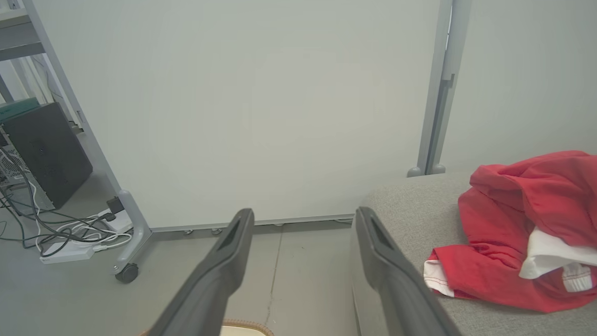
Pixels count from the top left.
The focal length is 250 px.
<question>How far off is point (554,319) from whoever took this picture? Reply in plain English.</question>
<answer>About 20.9cm from the camera.</answer>
<question>Going by depth from the camera, is point (193,203) the nearer one relative to point (558,181)?</question>
<answer>no</answer>
<question>In this photo, does point (514,215) lie less than 20cm from the point the shot was taken from?</question>
<answer>no</answer>
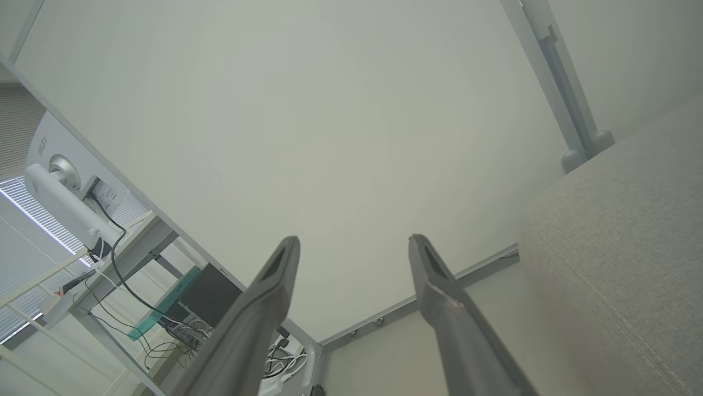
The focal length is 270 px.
<question>How far off is point (632,60) from whoever took this picture? Reply in plain English.</question>
<answer>About 53.1cm from the camera.</answer>
<question>Going by depth from the camera, is point (396,240) the nearer one relative to point (251,80)?</question>
<answer>no</answer>
<question>In this photo, does point (207,124) lie less than 40cm from the point the shot was taken from?</question>
<answer>no</answer>
